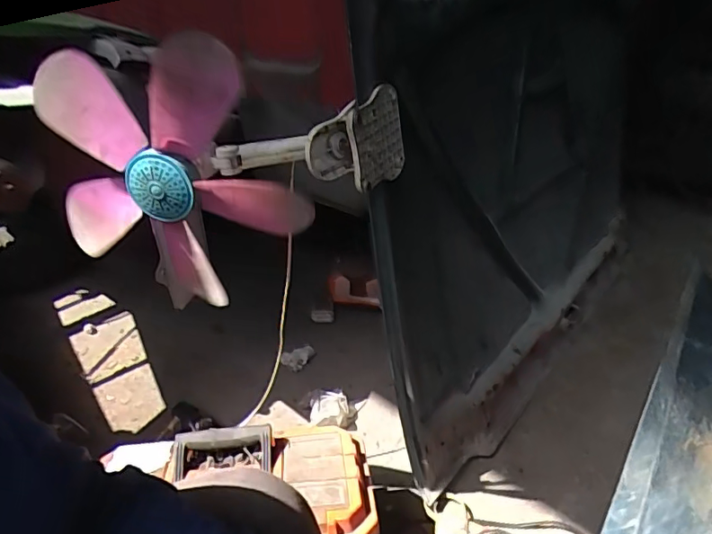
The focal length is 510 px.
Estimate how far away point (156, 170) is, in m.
0.499
